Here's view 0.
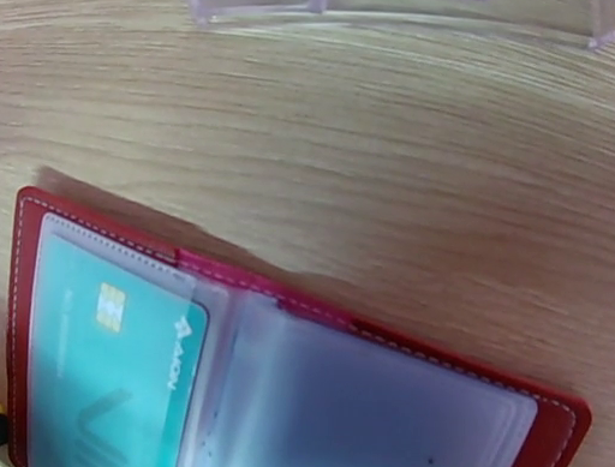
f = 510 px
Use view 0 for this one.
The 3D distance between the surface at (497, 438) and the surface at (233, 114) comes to 0.09 m.
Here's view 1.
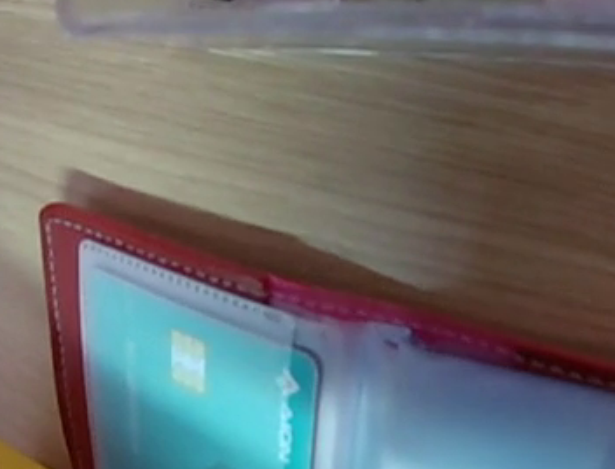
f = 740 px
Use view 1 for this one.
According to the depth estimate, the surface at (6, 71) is 0.16 m from the camera.
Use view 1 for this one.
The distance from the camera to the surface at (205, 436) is 0.14 m.
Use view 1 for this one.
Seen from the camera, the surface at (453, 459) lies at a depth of 0.11 m.
